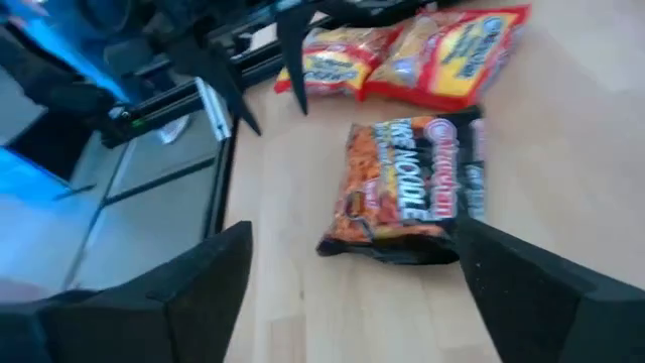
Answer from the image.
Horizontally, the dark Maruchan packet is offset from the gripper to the right.
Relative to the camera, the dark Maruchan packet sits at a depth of 238 mm.
